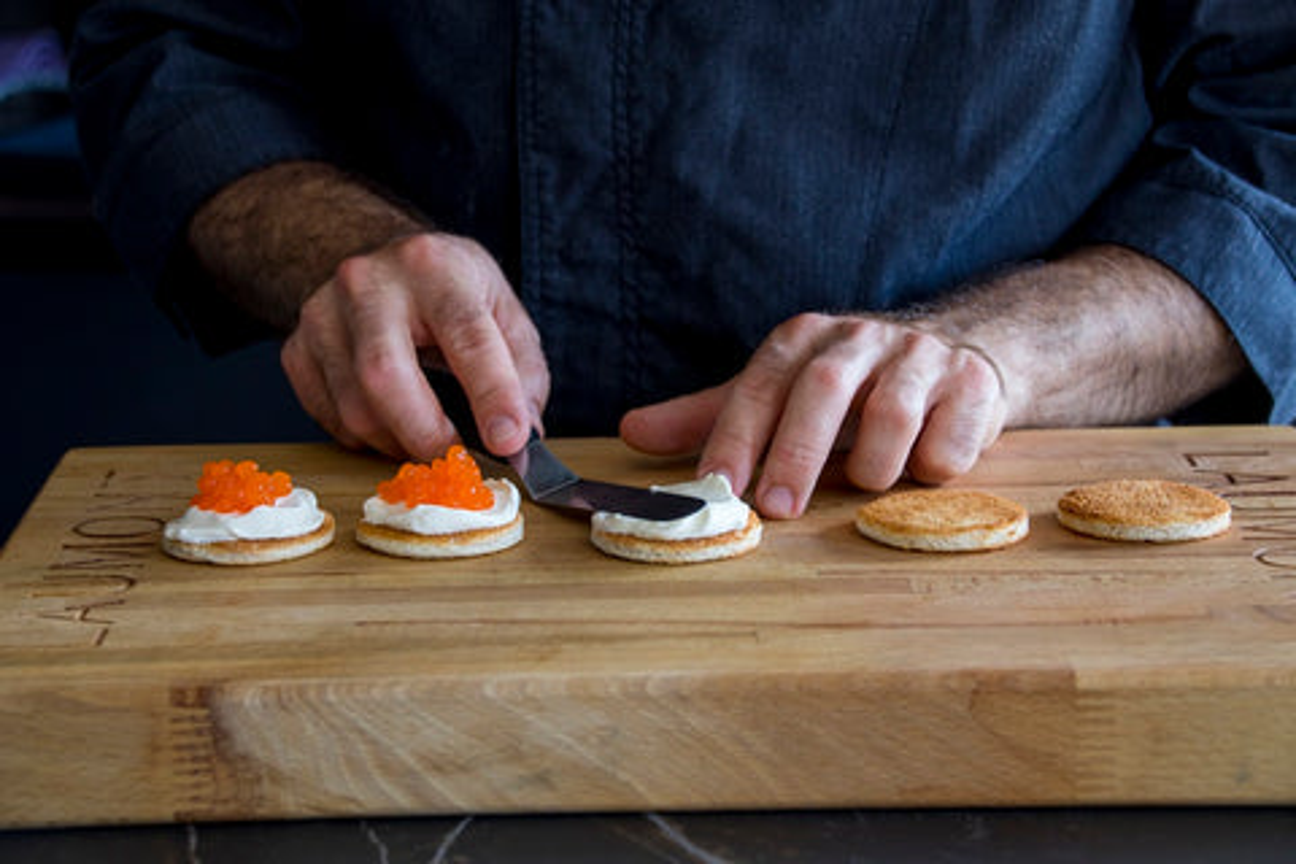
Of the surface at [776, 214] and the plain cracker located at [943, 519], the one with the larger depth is the surface at [776, 214].
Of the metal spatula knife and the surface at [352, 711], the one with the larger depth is the metal spatula knife.
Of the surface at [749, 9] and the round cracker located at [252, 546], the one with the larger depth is the surface at [749, 9].
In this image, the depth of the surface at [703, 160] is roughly 766 mm.
